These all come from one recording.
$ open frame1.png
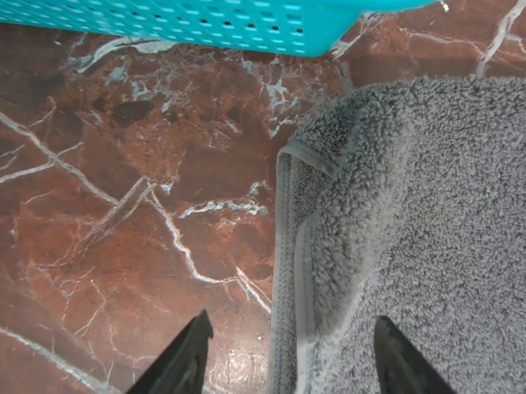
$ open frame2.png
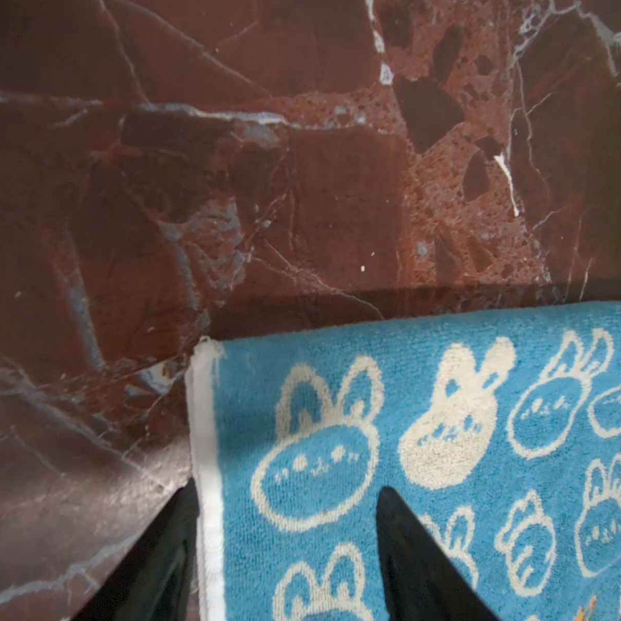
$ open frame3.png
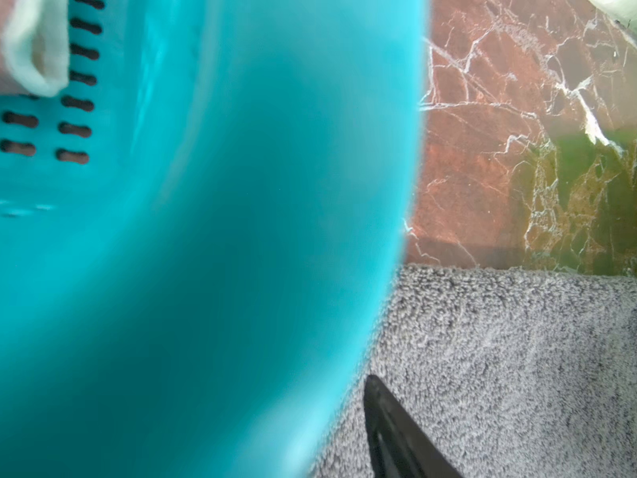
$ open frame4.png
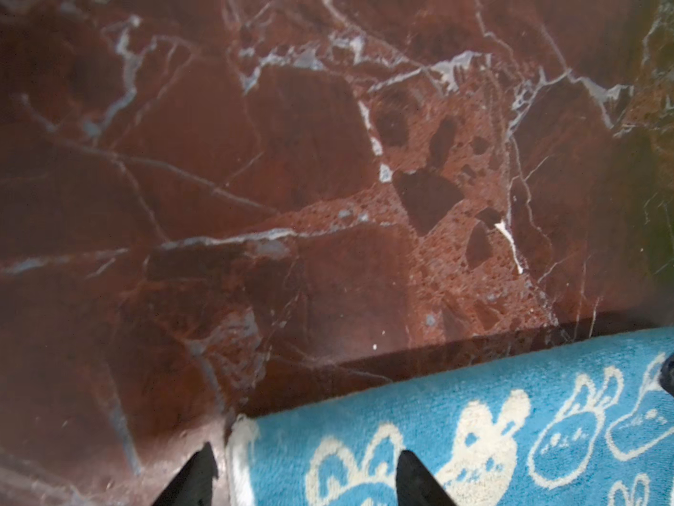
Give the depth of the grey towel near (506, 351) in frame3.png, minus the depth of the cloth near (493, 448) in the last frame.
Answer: 1.6 inches
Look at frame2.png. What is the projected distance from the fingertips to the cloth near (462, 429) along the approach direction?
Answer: about 1.9 inches
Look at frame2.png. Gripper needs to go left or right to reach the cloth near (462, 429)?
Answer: right
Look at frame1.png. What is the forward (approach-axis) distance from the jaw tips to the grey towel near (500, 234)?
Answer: about 1.9 inches
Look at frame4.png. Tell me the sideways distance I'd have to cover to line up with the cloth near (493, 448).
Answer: 3.3 inches right
